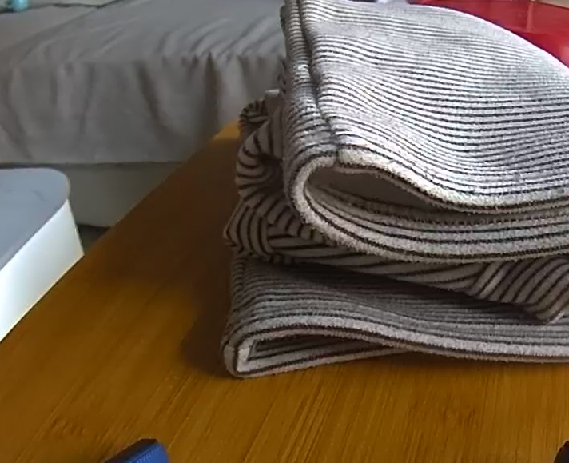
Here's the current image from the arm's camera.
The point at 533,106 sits 20.9 centimetres from the camera.
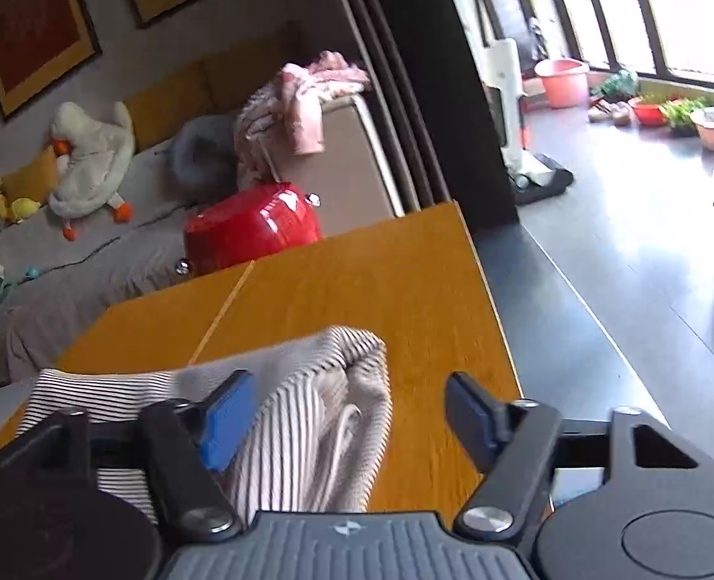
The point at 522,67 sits 352.9 centimetres from the camera.
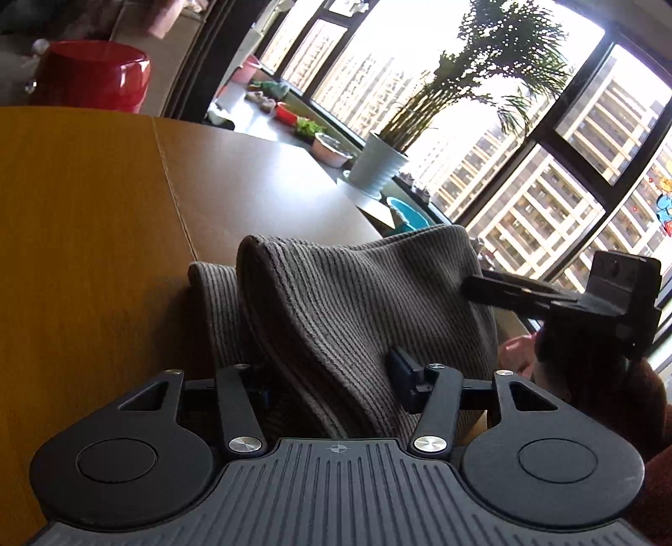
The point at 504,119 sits 166.8 centimetres from the camera.
